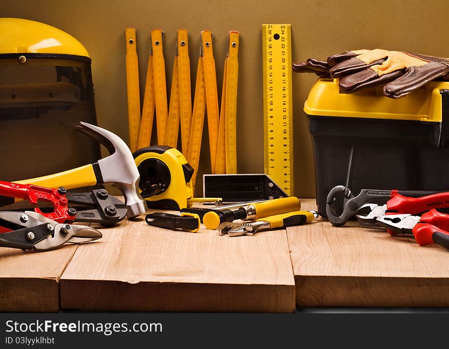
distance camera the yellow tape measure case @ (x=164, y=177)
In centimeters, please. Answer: It's roughly 106.5 centimeters from the lens.
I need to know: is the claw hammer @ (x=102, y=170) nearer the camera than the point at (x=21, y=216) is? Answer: Nope
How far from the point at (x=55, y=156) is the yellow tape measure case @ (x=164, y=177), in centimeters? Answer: About 14.6 centimeters apart.
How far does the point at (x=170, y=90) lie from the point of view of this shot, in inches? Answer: The point at (x=170, y=90) sits about 47.0 inches away.
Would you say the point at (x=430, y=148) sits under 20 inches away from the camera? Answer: Nope
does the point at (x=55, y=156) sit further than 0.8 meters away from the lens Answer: Yep
